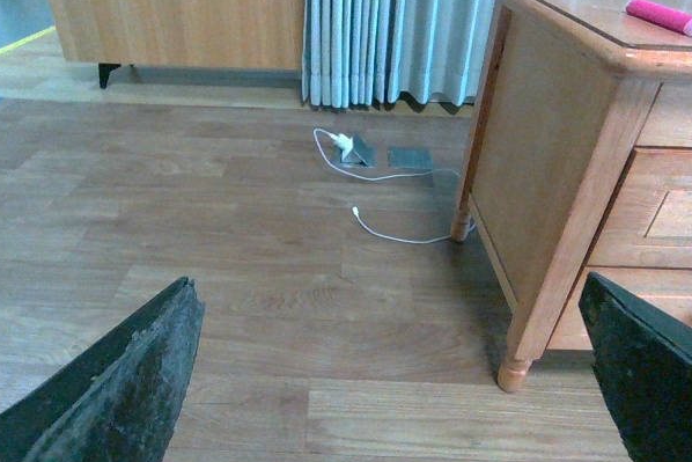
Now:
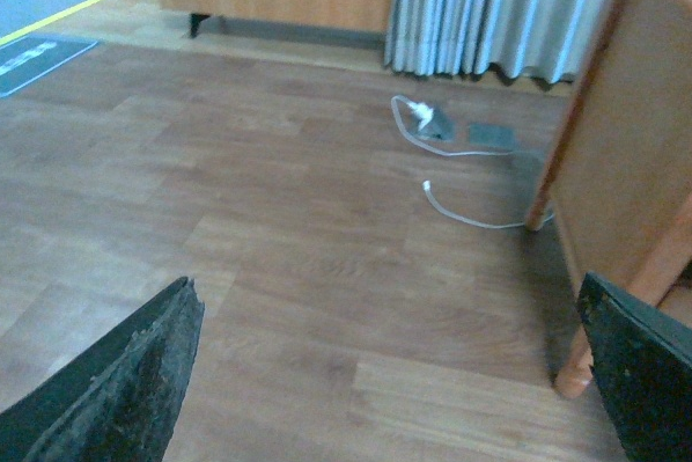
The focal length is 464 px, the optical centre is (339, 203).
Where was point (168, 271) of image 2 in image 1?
[97, 329]
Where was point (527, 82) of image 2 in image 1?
[436, 107]
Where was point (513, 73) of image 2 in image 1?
[422, 99]
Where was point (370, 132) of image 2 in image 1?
[295, 166]
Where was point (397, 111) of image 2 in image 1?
[319, 144]
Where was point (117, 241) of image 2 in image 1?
[37, 304]
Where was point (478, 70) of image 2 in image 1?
[390, 99]
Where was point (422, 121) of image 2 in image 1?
[345, 150]
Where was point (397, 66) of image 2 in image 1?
[314, 101]
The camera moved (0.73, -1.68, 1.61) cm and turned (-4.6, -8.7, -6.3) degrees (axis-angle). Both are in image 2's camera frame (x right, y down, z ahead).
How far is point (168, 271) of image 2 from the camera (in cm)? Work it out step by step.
In image 1: (97, 329)
Lens distortion: small
Without the rotation = (97, 329) rotated by (4.6, 8.7, 6.3) degrees = (174, 262)
Disparity in y = 262 − 271 = -9 px, too small to triangulate
Estimated depth ≈ 84.6 cm
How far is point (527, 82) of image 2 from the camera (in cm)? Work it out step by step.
In image 1: (436, 107)
Lens distortion: small
Without the rotation = (436, 107) rotated by (4.6, 8.7, 6.3) degrees = (528, 78)
Disparity in y = 78 − 82 = -4 px, too small to triangulate
Estimated depth ≈ 153.8 cm
